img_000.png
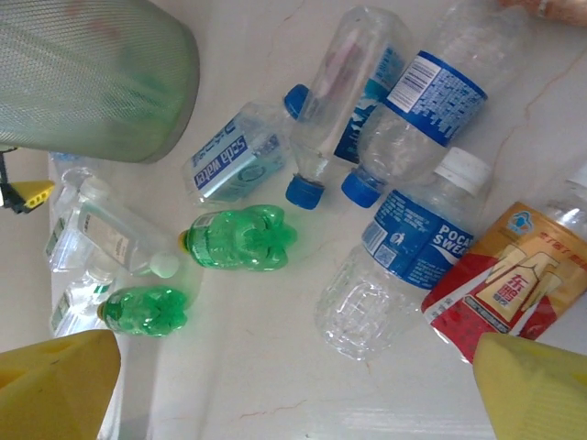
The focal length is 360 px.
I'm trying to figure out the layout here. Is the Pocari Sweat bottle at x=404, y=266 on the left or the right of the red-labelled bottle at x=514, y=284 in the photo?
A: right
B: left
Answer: B
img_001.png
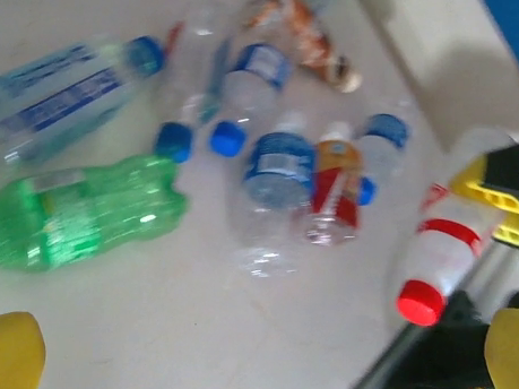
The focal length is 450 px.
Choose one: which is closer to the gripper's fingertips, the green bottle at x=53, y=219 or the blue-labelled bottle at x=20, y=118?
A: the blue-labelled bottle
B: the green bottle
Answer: B
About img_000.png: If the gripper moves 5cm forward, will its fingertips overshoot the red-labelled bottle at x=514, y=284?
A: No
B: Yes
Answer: A
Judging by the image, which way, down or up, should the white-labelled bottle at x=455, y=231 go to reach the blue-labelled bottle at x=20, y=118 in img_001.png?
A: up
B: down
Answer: A
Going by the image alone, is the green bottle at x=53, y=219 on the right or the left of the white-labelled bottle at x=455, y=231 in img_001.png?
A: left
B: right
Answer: A
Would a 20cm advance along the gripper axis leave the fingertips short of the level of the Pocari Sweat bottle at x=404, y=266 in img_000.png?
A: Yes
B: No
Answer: B
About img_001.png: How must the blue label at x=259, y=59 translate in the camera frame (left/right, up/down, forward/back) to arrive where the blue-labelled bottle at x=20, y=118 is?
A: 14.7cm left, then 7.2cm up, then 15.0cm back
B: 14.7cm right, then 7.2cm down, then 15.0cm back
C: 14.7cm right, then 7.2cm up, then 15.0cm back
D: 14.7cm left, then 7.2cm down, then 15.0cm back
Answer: D
